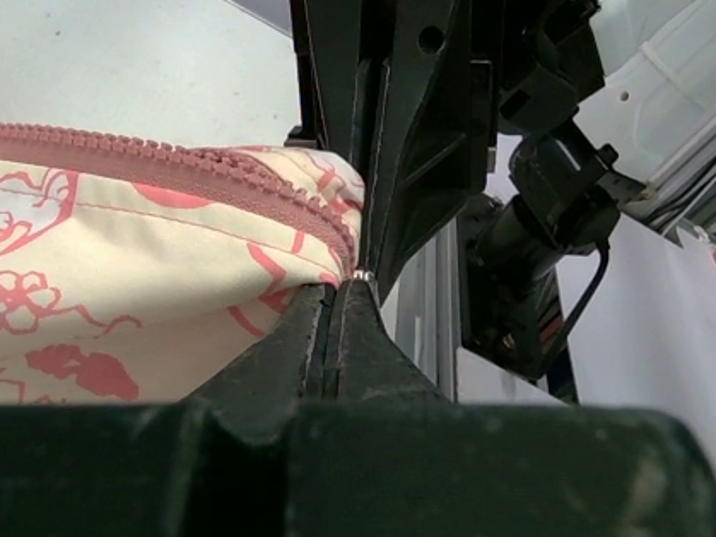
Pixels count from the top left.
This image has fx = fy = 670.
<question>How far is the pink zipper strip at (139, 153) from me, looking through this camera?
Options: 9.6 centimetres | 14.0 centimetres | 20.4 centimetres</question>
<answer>14.0 centimetres</answer>
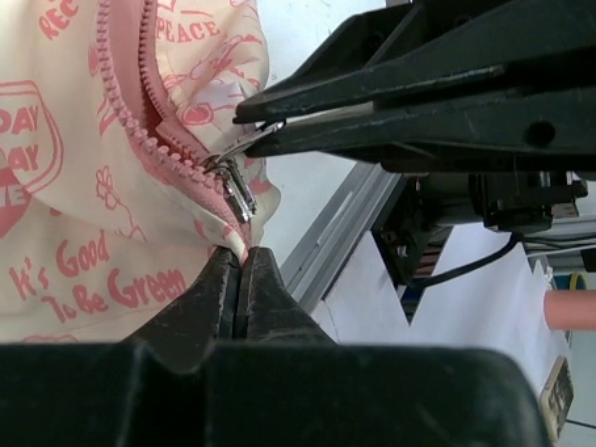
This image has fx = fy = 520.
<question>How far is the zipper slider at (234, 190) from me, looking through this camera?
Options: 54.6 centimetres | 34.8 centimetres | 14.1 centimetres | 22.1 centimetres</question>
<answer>14.1 centimetres</answer>
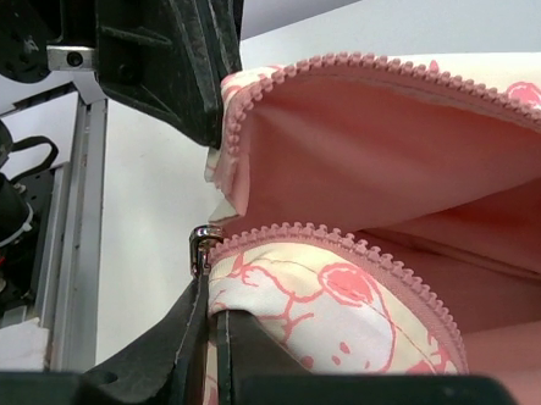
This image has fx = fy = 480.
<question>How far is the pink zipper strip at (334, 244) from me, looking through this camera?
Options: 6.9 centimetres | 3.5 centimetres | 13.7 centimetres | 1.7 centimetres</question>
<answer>13.7 centimetres</answer>
